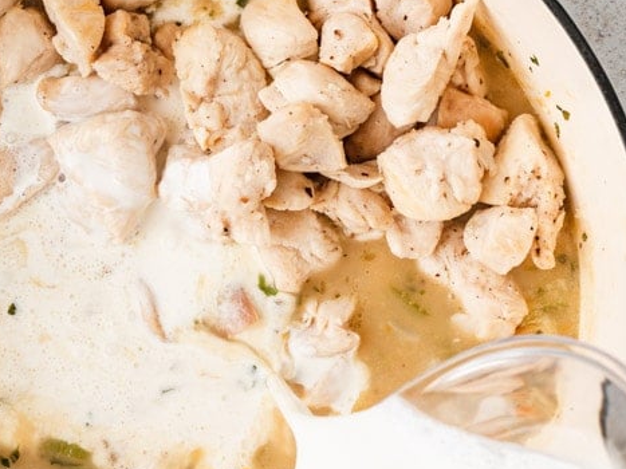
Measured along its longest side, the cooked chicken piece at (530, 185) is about 4 centimetres.
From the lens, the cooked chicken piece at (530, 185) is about 53 centimetres away.
